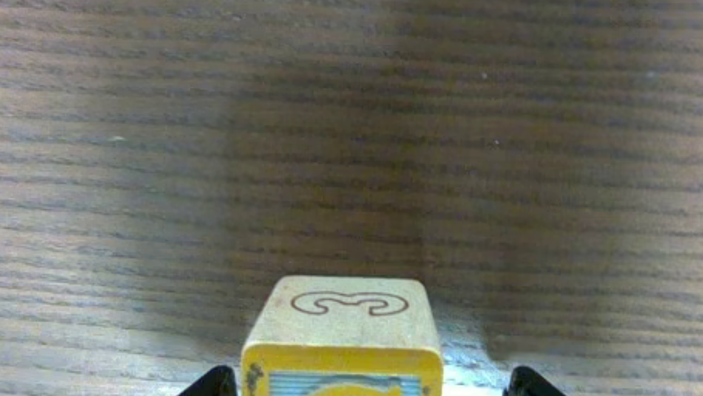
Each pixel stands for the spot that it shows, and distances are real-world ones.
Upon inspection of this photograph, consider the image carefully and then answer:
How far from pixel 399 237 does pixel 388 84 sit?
0.029m

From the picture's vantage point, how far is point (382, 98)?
94mm

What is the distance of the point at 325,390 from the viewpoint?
7.2cm

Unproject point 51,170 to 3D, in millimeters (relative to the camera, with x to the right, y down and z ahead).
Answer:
(-58, -5, 99)

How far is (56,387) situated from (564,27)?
12.6 centimetres

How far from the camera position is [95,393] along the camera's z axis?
4.24 inches

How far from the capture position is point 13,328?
105mm

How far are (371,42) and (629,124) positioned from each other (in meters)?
0.051

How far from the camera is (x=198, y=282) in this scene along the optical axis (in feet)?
0.335

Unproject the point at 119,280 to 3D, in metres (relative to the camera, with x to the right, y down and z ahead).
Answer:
(-0.047, 0.017, 0.103)

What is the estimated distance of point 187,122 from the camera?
96mm

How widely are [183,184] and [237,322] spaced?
0.098 ft

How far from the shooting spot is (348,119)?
0.312 feet

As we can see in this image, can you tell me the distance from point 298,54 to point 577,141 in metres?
0.055

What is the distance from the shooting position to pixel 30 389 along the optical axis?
10.8 cm

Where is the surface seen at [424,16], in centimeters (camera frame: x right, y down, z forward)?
(1.3, -3.3, 9.1)

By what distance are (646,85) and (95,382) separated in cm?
12.6

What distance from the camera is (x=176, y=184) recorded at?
9.9 cm
